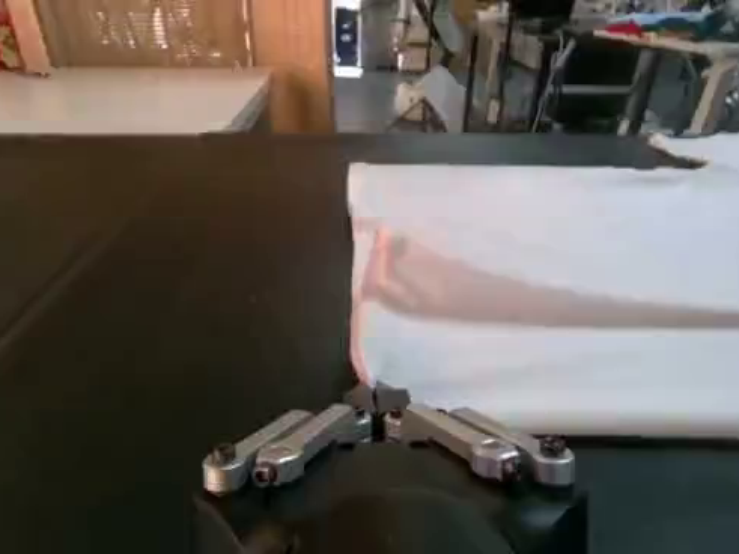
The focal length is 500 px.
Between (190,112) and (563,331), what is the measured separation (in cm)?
69.2

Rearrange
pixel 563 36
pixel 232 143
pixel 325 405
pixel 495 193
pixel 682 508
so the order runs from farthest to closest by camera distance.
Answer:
pixel 563 36 > pixel 232 143 > pixel 495 193 > pixel 325 405 > pixel 682 508

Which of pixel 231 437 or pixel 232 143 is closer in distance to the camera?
pixel 231 437

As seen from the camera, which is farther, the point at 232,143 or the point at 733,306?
the point at 232,143

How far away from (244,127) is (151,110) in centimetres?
14.9

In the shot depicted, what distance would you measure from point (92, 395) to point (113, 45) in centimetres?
128.3

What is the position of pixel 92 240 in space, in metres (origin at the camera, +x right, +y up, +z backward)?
(-0.223, 0.030, -0.388)

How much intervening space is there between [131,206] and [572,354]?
15.19 inches

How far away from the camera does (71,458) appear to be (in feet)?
0.697

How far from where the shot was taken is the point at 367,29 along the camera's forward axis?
5.065m

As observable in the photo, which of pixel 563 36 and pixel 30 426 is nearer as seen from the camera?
pixel 30 426

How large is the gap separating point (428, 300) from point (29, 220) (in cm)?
35.4

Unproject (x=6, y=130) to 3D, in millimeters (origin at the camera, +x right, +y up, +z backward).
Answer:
(-524, 212, -690)

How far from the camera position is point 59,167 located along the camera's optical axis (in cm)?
53.1

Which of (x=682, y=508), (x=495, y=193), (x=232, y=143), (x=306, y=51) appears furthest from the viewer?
(x=306, y=51)

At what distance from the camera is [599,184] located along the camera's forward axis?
1.534 ft

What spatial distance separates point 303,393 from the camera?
247mm

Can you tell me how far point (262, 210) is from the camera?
43.8 centimetres

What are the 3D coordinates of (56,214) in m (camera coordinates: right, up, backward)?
(-0.280, 0.056, -0.430)

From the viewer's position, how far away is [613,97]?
383.4 centimetres

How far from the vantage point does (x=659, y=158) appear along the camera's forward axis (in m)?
0.551

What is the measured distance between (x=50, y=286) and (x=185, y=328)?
0.118 metres

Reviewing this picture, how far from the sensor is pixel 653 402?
0.744 ft
